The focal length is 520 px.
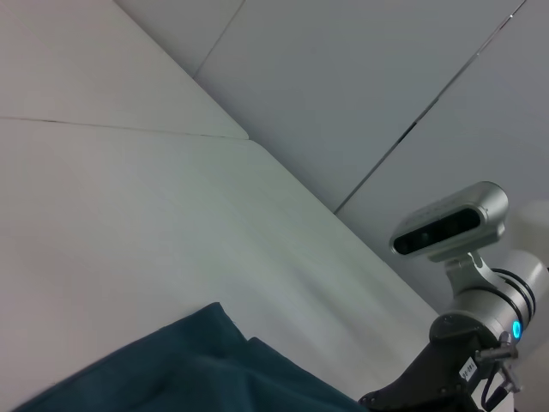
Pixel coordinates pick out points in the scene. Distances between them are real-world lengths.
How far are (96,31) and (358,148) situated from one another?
1.554ft

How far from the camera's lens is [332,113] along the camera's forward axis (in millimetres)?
920

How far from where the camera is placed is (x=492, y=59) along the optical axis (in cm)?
79.9

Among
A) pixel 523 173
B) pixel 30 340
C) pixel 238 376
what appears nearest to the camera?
pixel 30 340

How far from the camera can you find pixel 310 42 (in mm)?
922

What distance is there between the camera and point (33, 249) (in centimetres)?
37.1

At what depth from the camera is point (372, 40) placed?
2.868 feet

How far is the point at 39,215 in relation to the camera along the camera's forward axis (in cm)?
40.3

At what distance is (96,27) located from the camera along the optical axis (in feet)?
2.85

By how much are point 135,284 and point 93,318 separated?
60 mm

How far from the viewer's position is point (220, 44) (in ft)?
3.29

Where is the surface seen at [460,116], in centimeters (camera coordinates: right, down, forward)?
(30.1, -14.7, 82.9)

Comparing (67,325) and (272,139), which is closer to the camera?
(67,325)

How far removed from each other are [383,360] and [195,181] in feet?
0.99

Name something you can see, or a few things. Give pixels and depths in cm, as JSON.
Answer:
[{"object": "shirt", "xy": [198, 369], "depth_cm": 37.0}]

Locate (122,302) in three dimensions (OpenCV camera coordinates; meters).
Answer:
(-0.108, 0.068, 0.386)

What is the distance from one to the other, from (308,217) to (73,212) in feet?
1.41

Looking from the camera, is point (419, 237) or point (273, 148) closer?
point (419, 237)
